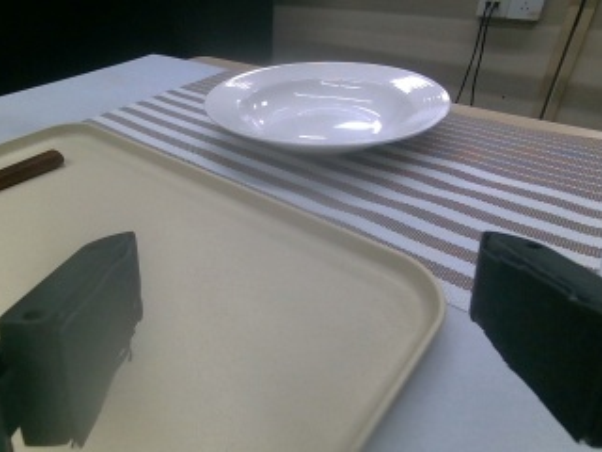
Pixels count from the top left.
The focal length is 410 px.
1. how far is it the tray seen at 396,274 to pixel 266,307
~7.1 centimetres
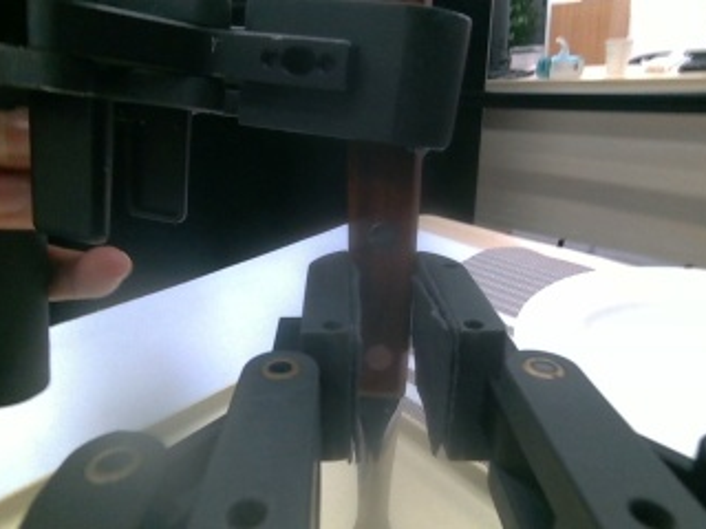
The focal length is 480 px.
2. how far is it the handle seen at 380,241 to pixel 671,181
~147.9 centimetres
